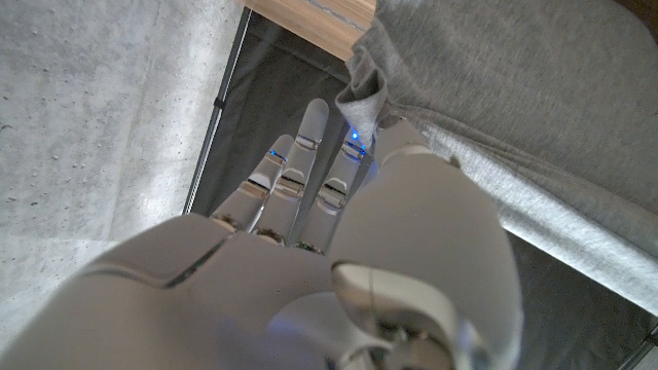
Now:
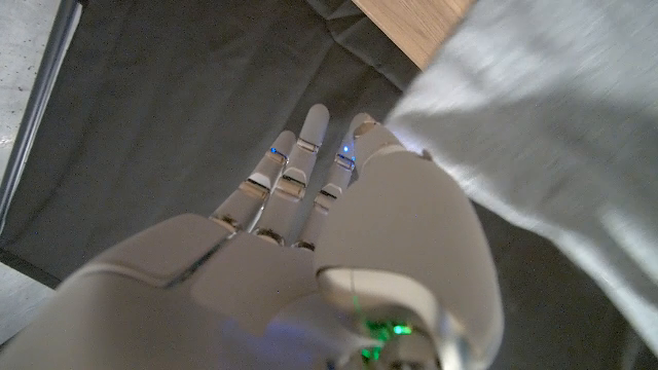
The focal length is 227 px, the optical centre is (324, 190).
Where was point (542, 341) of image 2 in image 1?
[563, 284]
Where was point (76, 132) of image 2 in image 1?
[219, 176]
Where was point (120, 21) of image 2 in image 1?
[240, 113]
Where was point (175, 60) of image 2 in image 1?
[268, 126]
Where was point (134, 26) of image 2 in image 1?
[246, 114]
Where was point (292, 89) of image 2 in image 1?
[334, 128]
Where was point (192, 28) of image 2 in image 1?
[276, 107]
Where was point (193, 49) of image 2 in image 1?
[277, 119]
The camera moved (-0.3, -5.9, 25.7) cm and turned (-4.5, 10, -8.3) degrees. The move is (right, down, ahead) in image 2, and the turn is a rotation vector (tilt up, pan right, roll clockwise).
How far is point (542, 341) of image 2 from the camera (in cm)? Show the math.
Match in image 1: (563, 284)
Lens distortion: small, but non-square pixels can throw off triangulation
Estimated depth ≈ 60.1 cm
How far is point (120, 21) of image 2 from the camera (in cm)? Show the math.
Match in image 1: (240, 113)
Lens distortion: small, but non-square pixels can throw off triangulation
Estimated depth ≈ 38.4 cm
